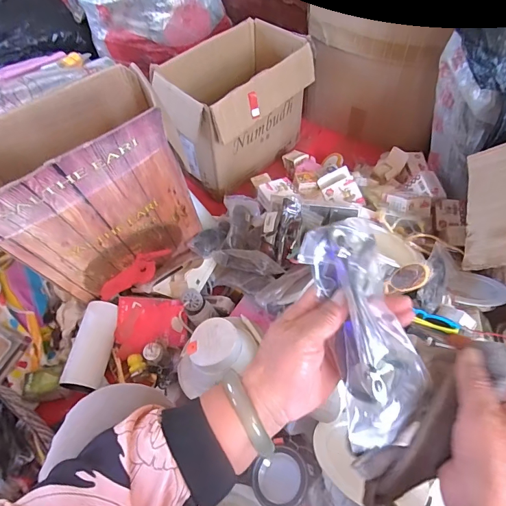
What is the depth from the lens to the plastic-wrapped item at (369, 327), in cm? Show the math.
Edges: (337, 222), (397, 440)
Physical span parallel to the image plane ≈ 18.1 cm
Apparent span = √((397 - 337)² + (440 - 222)²) = 226 px
Focal length ≈ 390 px
Distance = focal length · physical span / apparent span = 390 · 18.1 / 226 = 31.2 cm
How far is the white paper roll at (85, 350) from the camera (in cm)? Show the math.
Edges: (99, 300), (81, 387)
Physical span parallel to the image plane ≈ 18.4 cm
Apparent span = √((99 - 81)² + (387 - 300)²) = 89 px
Distance = focal length · physical span / apparent span = 390 · 18.4 / 89 = 80.6 cm
